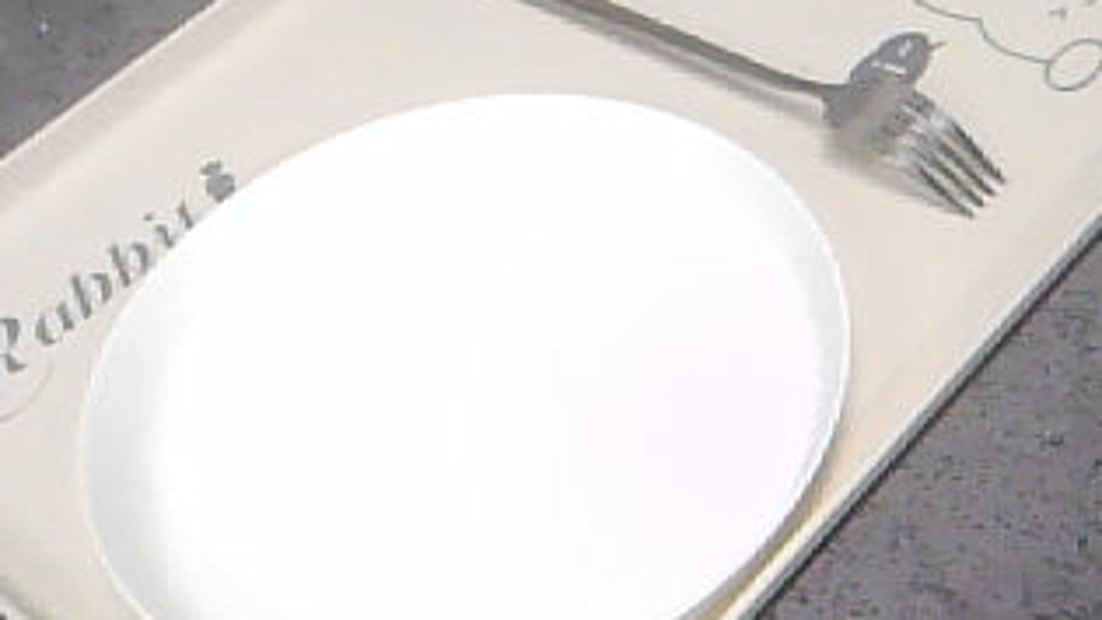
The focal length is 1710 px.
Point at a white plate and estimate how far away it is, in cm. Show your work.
Position in the image: (484, 383)
Endpoints: (84, 499), (845, 309)
Span in the image = sqrt((845 - 84)^2 + (499 - 309)^2) = 784 px
Physical span ≈ 18.1 cm
Distance = focal length * physical span / span in the image = 1710 * 18.1 / 784 = 39.5 cm
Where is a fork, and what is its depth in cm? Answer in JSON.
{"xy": [883, 117], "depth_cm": 45.9}
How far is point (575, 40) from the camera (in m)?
0.50
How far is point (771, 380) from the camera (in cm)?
40.4
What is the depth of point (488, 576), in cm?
38.4
